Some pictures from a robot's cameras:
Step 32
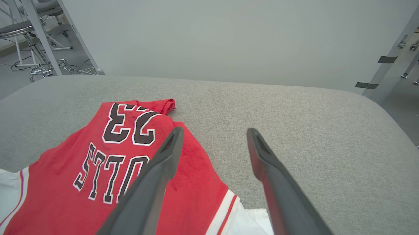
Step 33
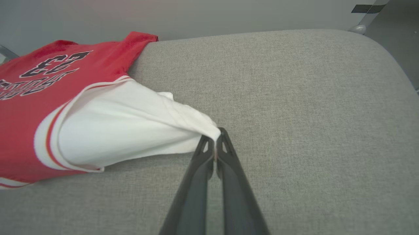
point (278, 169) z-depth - 6 inches
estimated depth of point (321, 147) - 6 inches
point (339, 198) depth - 6 inches
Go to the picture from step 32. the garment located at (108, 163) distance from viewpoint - 9 inches
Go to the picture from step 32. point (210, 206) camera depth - 7 inches
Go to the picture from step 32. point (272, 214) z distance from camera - 3 inches
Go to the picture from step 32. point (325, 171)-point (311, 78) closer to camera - point (325, 171)
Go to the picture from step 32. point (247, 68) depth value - 24 inches
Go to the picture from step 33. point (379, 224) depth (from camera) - 5 inches
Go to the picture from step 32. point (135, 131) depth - 10 inches
